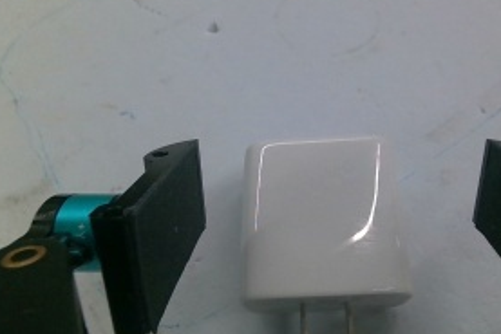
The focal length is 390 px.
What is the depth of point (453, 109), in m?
0.16
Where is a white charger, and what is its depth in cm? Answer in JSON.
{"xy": [326, 255], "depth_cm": 10.7}
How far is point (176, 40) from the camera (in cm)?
18.8
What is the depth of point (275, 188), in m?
0.12
